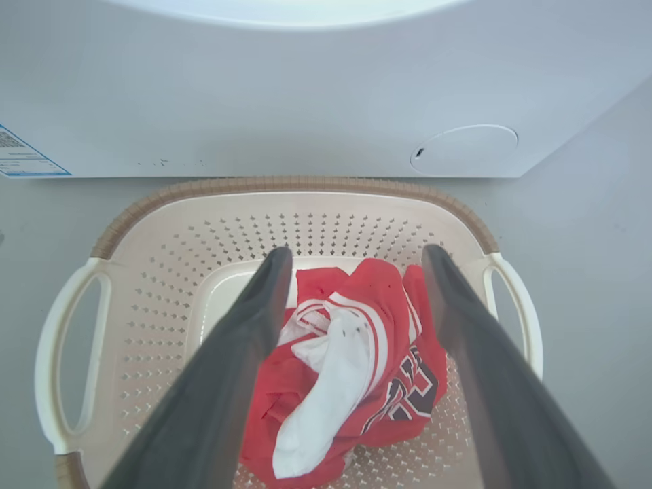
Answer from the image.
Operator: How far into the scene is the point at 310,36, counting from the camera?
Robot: 8.4 in, roughly.
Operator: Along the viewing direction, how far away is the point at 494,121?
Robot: Approximately 11.0 in.
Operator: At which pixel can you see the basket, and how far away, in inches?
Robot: 293,184, 10.3 in
